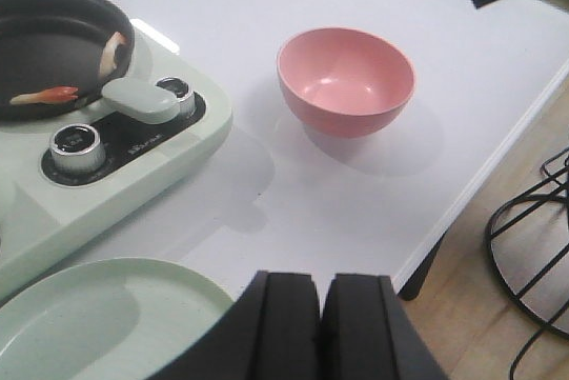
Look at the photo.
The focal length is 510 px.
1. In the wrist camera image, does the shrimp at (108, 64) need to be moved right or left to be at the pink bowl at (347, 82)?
right
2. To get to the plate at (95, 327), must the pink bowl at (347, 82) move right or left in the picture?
left
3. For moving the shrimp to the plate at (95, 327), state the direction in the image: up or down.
down
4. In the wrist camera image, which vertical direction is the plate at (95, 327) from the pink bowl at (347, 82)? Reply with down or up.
down
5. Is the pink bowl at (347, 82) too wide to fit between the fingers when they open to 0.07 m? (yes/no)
Yes.
